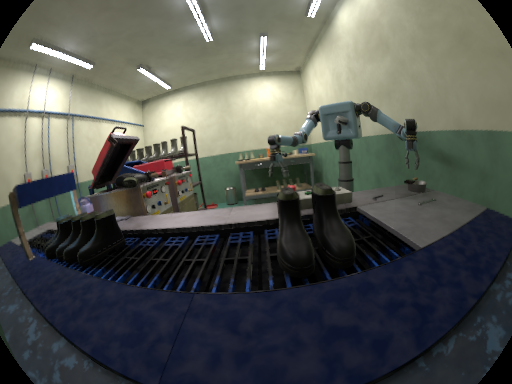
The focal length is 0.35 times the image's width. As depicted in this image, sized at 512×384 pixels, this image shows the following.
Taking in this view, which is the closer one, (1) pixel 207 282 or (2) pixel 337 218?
(1) pixel 207 282

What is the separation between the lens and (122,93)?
2685 mm

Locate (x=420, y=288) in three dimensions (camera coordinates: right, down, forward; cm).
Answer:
(33.2, 19.5, 20.7)

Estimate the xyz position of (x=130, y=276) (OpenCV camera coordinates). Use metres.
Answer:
(-0.444, 0.299, 0.466)

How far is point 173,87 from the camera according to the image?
331.7 centimetres

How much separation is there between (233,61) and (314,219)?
3.421 meters

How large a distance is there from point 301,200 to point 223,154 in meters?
3.264

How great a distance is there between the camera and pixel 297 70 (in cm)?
334.6

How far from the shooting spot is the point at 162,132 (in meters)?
3.676

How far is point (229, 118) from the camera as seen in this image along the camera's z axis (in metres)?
3.622

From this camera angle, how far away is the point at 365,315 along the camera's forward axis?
0.210 m

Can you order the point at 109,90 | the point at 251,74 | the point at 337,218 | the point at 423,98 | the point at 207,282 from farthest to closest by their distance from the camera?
the point at 251,74, the point at 109,90, the point at 423,98, the point at 337,218, the point at 207,282

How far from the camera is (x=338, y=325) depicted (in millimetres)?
210

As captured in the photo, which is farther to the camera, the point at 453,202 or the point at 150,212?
the point at 150,212

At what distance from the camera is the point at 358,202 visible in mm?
770

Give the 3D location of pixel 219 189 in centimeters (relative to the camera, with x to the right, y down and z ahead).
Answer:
(-82.8, -5.7, 395.8)

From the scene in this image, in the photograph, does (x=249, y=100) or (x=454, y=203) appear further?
(x=249, y=100)

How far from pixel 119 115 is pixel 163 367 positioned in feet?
13.819

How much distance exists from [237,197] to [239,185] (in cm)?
28.1

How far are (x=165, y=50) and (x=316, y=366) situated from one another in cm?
332.3

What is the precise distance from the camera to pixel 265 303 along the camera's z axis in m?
0.295

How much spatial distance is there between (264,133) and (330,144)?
1.532m

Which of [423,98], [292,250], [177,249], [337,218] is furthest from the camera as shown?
[423,98]
